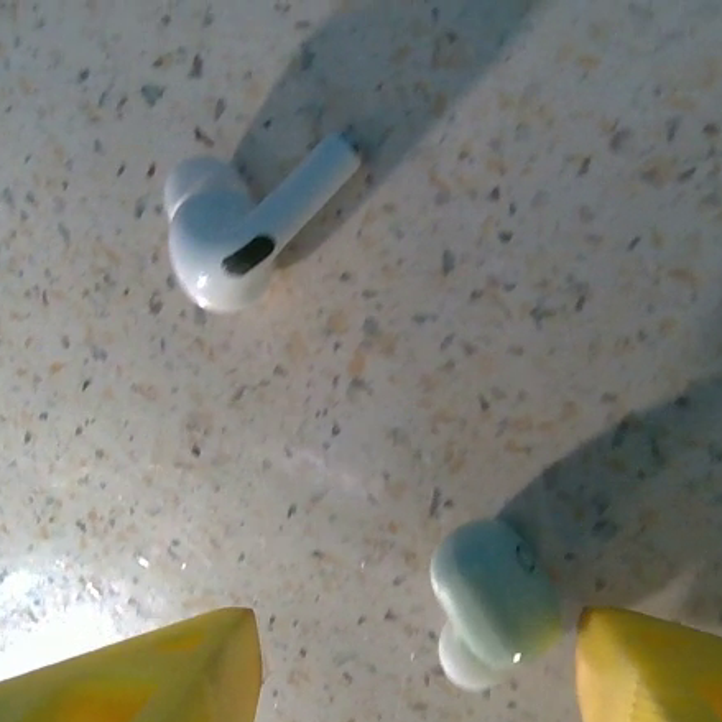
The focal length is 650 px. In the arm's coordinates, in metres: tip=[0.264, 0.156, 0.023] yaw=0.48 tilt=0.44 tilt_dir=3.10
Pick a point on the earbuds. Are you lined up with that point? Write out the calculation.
Earbuds: pixel (232, 231)
Where the gripper would land: (433, 615)
Offset right in the picture ~ -0.026 m
Offset up in the picture ~ 0.058 m
Picture right, in the arm's axes = (cos(yaw), sin(yaw)) = (cos(0.48), sin(0.48)) = (0.887, 0.462)
Picture up, in the arm's axes = (-sin(yaw), cos(yaw)) = (-0.462, 0.887)
Move = offset right * picture right + offset up * picture up = -0.026 * (0.887, 0.462) + 0.058 * (-0.462, 0.887) = (-0.050, 0.039) m
New position = tip + move = (0.264, 0.156) + (-0.050, 0.039) = (0.214, 0.195) m
Distance to move = sqrt((-0.050)**2 + 0.039**2) = 0.063 m
Lined up (within 0.02 m)? 0.063 >= 0.02, so no
